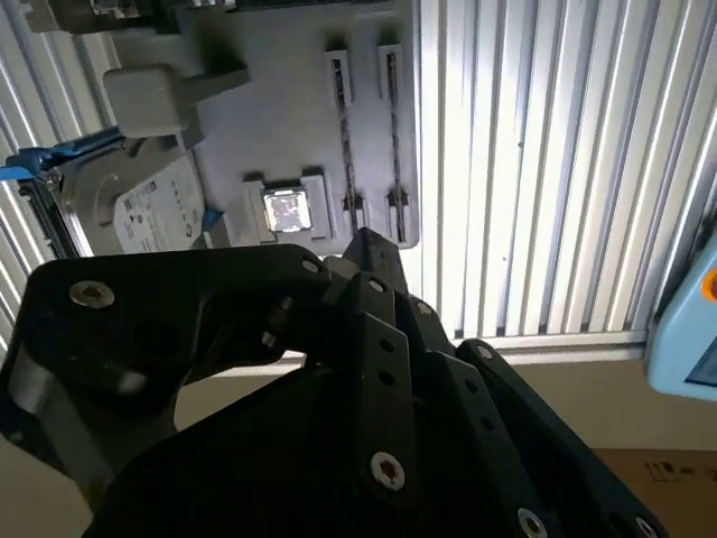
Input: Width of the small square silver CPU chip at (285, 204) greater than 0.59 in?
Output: Yes.
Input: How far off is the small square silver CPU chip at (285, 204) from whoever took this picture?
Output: Approximately 35 cm.
